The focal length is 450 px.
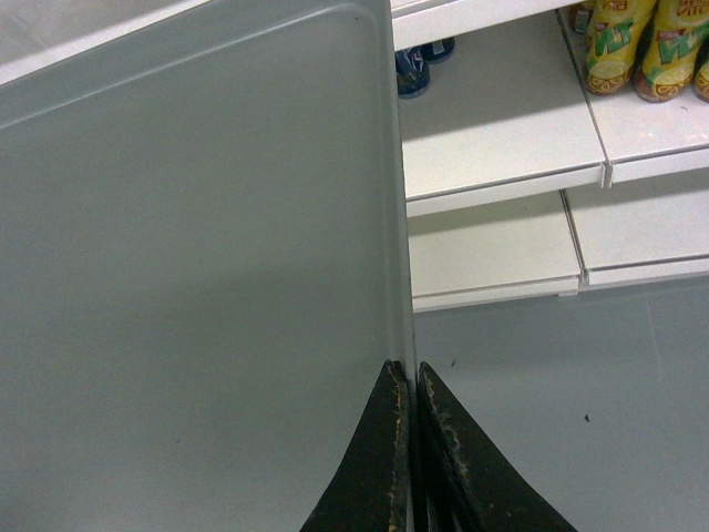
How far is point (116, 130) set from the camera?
7.49 inches

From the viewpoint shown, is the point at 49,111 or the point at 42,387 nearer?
the point at 42,387

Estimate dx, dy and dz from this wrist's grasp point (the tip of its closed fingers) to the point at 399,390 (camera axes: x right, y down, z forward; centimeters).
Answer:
(-0.2, 0.0, -1.6)

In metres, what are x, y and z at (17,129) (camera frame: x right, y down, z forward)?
(-0.173, -0.071, 0.219)

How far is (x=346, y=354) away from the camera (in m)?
0.111

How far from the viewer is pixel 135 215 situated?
0.163 m

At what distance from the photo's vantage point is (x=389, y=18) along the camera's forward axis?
6.39 inches

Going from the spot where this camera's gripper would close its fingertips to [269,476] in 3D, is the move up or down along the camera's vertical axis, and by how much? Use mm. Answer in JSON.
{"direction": "down", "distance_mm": 27}

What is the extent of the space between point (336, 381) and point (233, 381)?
3.2 cm

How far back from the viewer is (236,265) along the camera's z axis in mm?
137

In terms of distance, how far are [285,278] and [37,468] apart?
0.310 ft

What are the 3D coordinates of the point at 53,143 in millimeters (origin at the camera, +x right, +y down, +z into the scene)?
(-144, -60, 203)

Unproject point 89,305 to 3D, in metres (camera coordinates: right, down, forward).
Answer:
(-0.094, 0.011, 0.151)

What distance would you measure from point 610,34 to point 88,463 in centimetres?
65.2

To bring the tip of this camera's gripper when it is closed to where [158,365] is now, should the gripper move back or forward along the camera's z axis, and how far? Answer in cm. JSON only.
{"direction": "forward", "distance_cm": 3.0}

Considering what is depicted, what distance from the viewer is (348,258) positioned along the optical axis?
4.84 inches

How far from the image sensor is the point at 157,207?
161 millimetres

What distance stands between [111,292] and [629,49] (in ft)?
2.109

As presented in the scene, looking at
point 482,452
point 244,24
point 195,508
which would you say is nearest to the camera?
point 482,452

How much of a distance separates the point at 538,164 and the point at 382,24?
509mm

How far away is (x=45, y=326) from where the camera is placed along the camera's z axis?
0.155 meters

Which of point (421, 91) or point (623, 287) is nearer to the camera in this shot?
point (421, 91)

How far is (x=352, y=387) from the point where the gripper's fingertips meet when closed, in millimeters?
14

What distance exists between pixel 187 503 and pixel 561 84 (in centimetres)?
71.4

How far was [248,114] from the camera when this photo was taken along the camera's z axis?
164 millimetres

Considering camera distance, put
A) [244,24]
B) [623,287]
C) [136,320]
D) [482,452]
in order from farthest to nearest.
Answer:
1. [623,287]
2. [244,24]
3. [136,320]
4. [482,452]

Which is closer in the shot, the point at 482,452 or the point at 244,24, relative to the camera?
the point at 482,452
